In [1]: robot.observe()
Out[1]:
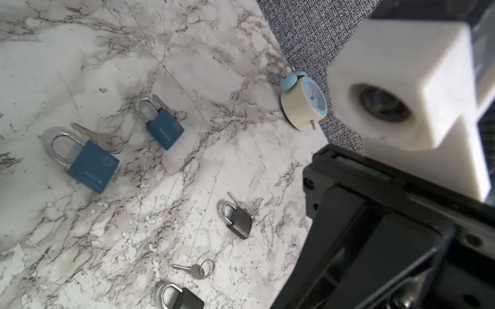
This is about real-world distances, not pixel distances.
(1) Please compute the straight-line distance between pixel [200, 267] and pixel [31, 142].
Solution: About 20.2 cm.
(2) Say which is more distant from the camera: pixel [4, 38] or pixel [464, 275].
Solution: Pixel [4, 38].
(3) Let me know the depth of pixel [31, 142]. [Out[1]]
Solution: About 22.5 cm.
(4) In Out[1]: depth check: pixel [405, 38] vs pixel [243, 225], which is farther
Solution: Pixel [243, 225].
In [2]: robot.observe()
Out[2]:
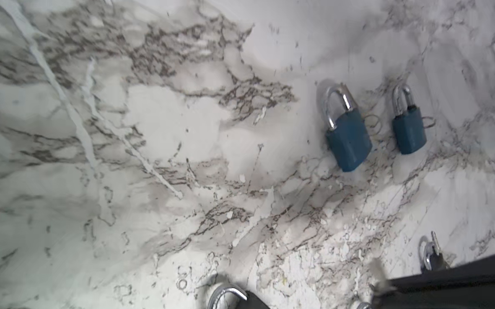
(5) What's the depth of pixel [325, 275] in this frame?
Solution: About 22.3 cm.
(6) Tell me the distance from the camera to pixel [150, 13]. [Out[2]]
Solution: About 15.5 cm.
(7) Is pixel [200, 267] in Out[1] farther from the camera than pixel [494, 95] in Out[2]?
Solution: No.
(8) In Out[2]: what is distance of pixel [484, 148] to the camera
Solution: About 45.1 cm.
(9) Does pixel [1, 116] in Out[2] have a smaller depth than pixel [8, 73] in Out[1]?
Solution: Yes.
